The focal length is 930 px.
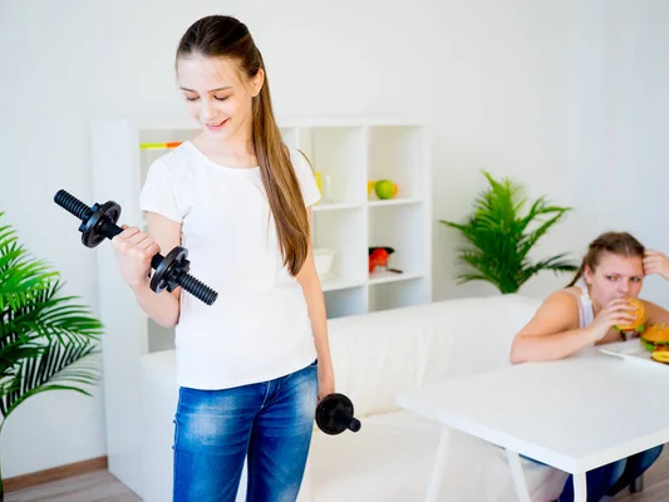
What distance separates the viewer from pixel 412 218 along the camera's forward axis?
4316 mm

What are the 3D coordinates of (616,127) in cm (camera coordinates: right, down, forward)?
(165, -72, 540)

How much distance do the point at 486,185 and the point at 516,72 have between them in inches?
25.9

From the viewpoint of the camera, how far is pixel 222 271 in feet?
5.64

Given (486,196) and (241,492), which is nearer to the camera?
(241,492)

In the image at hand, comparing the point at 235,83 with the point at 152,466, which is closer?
the point at 235,83

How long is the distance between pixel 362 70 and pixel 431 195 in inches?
27.3

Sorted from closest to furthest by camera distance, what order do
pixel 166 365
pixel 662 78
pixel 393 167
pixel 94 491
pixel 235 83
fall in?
pixel 235 83
pixel 166 365
pixel 94 491
pixel 393 167
pixel 662 78

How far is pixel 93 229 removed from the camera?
1562 mm

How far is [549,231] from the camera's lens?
5.35 metres

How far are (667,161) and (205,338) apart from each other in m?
4.22

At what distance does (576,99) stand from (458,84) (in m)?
0.97

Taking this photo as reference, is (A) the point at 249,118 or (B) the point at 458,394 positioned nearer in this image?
(A) the point at 249,118

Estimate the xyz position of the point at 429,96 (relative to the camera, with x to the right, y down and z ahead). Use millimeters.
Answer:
(484, -787, 4698)

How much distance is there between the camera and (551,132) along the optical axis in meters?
5.33

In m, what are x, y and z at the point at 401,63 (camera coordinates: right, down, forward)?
(0.33, -0.93, 4.57)

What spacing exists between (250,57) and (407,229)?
266 cm

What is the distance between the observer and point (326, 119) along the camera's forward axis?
12.8ft

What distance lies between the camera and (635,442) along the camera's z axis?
2.12 m

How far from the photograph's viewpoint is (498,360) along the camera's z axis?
373 cm

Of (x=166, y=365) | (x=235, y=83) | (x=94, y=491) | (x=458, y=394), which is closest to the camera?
(x=235, y=83)

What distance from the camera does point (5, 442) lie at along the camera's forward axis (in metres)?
3.63

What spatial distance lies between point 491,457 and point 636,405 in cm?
70
